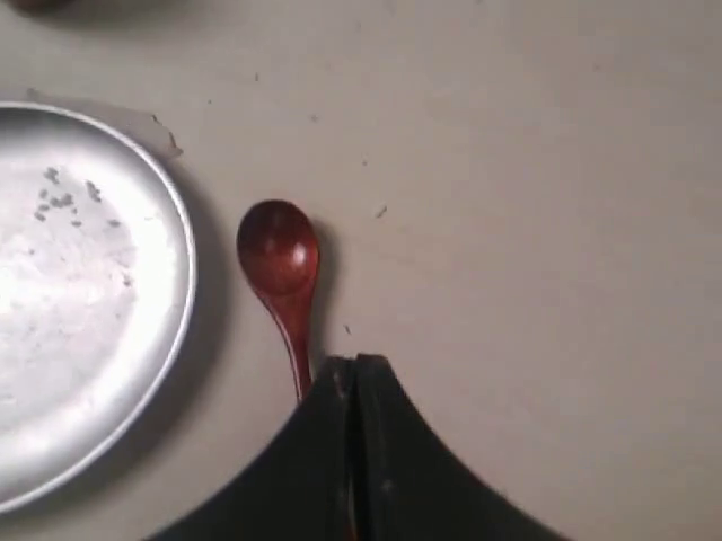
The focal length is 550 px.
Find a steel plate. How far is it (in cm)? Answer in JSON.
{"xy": [98, 248], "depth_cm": 27.6}
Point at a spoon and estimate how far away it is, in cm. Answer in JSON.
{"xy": [276, 242], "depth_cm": 27.3}
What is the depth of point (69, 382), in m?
0.253
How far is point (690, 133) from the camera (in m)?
0.332
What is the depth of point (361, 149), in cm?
31.2
